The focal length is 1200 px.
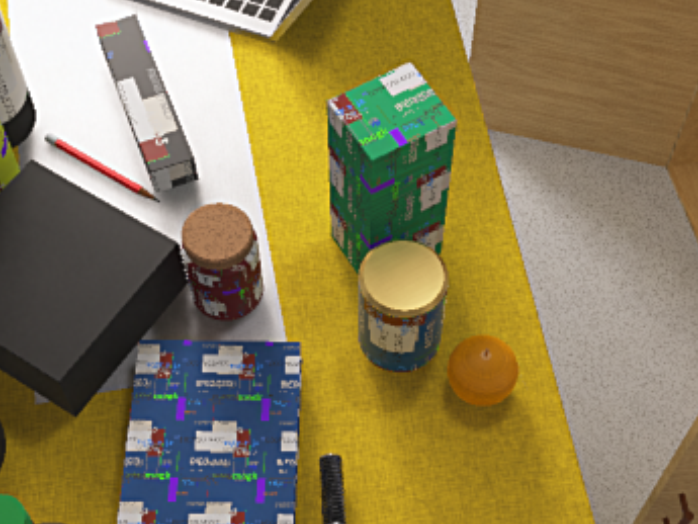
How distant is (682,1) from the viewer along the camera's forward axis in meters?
1.891

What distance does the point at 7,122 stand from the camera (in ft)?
3.771

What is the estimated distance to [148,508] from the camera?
3.130ft

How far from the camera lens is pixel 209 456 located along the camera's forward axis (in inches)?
38.46

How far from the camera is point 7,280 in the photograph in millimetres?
1022

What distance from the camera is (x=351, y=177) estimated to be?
0.989 m

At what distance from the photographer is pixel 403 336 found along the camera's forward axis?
38.99 inches

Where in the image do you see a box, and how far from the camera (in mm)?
(53, 286), 1018 mm
